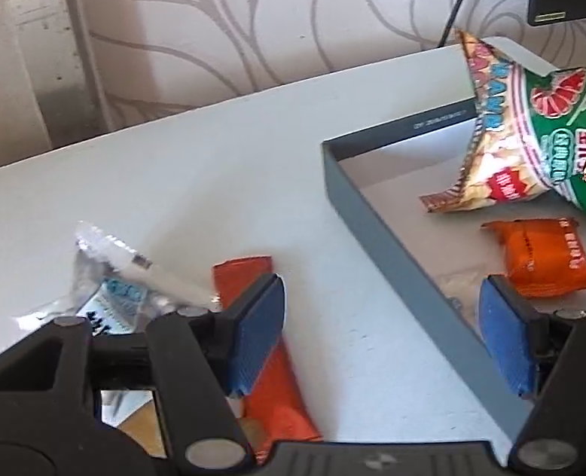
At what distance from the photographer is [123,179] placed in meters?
0.38

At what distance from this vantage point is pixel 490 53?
0.913 ft

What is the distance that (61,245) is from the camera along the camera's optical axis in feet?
1.09

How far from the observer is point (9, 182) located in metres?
0.39

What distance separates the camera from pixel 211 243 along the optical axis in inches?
12.73

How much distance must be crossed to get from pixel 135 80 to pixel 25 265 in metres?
0.27

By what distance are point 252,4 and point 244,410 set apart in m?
0.41

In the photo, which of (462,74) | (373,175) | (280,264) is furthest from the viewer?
(462,74)

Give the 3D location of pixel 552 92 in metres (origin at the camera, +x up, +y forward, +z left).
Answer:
(0.072, 0.257, -0.131)

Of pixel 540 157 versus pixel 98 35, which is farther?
pixel 98 35

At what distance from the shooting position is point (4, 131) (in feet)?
1.50

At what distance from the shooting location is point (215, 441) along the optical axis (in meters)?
0.07

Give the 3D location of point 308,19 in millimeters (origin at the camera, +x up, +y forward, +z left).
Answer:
(219, 540, -12)

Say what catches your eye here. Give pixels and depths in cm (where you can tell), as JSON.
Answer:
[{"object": "red bar", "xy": [241, 277]}, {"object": "clear packet", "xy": [112, 285]}, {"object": "tray wall", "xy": [406, 271], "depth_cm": 25.3}]

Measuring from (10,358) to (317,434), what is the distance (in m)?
0.16

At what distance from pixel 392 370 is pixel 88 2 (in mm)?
415

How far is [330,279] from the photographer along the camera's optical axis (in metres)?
0.29

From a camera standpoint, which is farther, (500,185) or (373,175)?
(373,175)
